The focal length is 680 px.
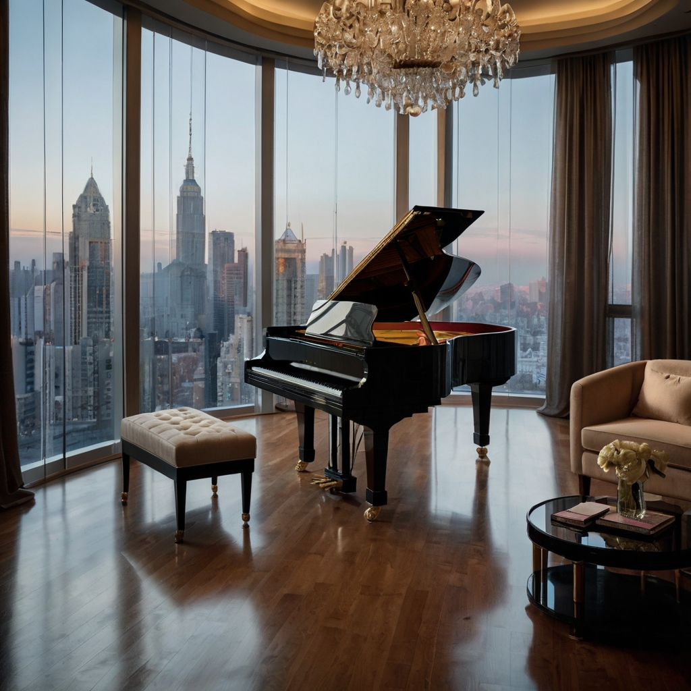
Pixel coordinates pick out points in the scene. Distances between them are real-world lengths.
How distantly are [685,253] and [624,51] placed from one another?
2.05 m

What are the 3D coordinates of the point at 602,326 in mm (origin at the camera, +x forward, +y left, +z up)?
(6668, -2542, 183)

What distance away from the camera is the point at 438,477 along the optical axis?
462 cm

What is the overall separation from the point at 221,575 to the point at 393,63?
3216mm

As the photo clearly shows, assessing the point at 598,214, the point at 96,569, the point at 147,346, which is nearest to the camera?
the point at 96,569

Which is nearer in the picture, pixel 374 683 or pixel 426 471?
pixel 374 683

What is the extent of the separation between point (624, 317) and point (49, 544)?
5.49 m

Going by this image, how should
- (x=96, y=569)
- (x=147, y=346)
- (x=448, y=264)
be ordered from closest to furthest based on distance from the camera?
(x=96, y=569) → (x=448, y=264) → (x=147, y=346)

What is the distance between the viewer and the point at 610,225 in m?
6.64

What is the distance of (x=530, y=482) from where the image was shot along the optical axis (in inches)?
177

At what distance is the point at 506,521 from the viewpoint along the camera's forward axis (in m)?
3.74

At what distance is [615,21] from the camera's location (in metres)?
6.08

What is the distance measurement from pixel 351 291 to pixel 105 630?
2.35 metres

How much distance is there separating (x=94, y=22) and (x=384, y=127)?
3.13 metres

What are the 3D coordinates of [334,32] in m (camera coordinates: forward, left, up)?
(4.24, 0.07, 1.97)

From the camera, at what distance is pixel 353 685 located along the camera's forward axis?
219 cm

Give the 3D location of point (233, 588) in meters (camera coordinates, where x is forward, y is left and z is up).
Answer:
(2.90, 0.48, -1.04)

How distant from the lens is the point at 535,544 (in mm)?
2738

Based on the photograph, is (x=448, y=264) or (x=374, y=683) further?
(x=448, y=264)

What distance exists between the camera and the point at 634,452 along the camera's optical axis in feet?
8.69

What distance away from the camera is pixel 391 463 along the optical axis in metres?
4.98

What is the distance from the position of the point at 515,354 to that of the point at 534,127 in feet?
10.1

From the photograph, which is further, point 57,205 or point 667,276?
point 667,276
